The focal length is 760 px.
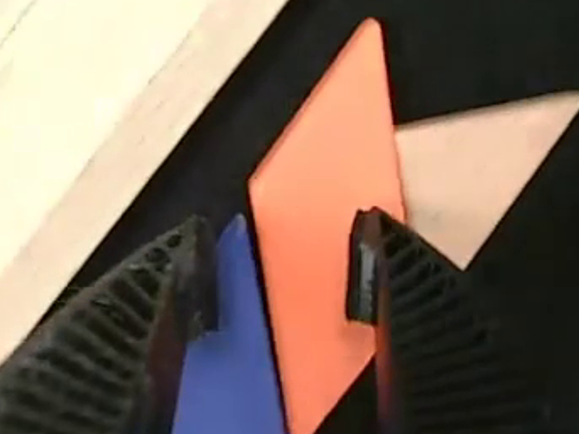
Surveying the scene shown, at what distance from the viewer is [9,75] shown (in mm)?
124

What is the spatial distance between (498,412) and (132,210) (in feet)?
0.236

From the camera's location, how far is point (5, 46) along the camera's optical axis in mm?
123

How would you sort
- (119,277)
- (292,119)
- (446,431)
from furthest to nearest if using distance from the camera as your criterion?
(292,119)
(119,277)
(446,431)

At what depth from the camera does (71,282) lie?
0.454 ft

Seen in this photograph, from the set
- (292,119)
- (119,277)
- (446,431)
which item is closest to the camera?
(446,431)

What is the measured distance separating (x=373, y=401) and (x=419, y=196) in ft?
0.136

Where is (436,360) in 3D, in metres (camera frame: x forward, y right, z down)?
(0.098, 0.018, 0.018)

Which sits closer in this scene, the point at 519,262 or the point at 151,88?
the point at 151,88

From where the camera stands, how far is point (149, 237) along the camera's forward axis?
0.137 meters

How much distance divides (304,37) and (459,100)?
0.100 feet

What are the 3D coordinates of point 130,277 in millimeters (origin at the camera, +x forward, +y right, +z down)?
(113, -23, 9)

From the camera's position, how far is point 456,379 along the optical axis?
0.313ft

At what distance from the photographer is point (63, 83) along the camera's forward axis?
0.126 metres

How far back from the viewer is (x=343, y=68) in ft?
0.426

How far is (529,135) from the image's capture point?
13.7 centimetres

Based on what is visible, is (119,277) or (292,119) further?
(292,119)

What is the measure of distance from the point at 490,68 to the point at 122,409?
3.39 inches

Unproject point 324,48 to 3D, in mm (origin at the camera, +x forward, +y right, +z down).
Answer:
(131, 6, -29)

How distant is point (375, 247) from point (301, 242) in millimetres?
23

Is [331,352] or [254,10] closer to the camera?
[254,10]

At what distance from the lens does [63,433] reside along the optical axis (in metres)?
0.089
